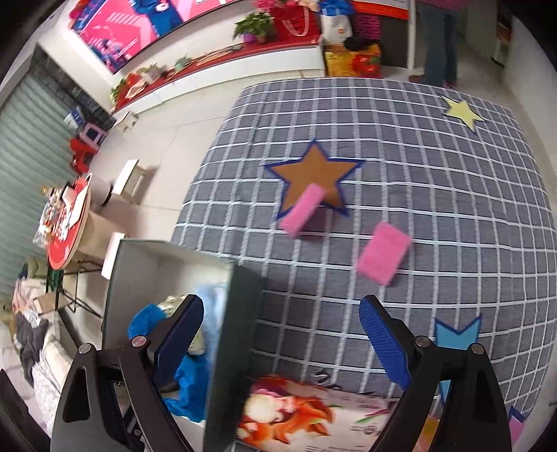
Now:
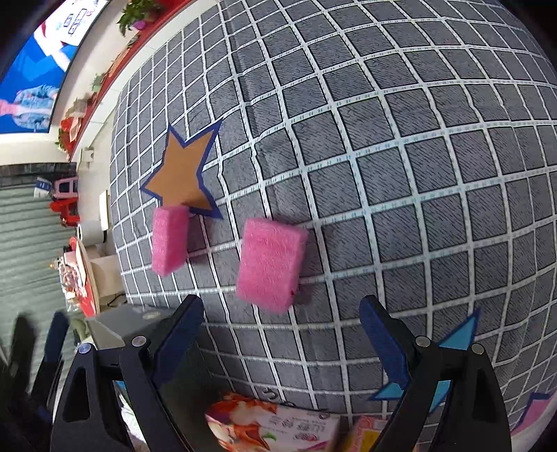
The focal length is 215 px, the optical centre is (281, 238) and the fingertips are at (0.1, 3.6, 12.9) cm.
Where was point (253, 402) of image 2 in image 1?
[300, 383]
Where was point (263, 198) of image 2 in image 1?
[383, 216]
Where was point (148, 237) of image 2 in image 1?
[251, 205]
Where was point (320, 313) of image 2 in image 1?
[399, 295]
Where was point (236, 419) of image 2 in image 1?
[293, 392]
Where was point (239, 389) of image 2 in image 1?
[283, 371]
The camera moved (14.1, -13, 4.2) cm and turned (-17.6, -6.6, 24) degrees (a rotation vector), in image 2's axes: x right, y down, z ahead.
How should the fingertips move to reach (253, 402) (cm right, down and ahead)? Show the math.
Same point in image 1: (300, 383)
Lens distortion: too large to triangulate
Depth by eye ≈ 21.1 cm
Right of the camera ≈ -3.4 cm
Down from the camera ≈ 20.6 cm
Offset = (right, down, depth) - fingertips = (-3.4, 20.6, 21.1) - (0.1, 3.6, 12.9) = (-3.5, 17.0, 8.2) cm
Between the fingers? no
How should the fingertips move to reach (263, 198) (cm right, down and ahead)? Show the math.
Same point in image 1: (383, 216)
Lens distortion: too large to triangulate
Depth by eye ≈ 17.9 cm
Right of the camera = (x - centre x) · depth / focal length = (263 - 281) · 17.9 / 215 = -1.5 cm
Down from the camera = (y - centre y) · depth / focal length = (198 - 238) · 17.9 / 215 = -3.3 cm
Offset = (right, down, depth) - fingertips = (-1.5, -3.3, 17.9) - (0.1, 3.6, 12.9) = (-1.6, -6.9, 5.0) cm
Between the fingers? no
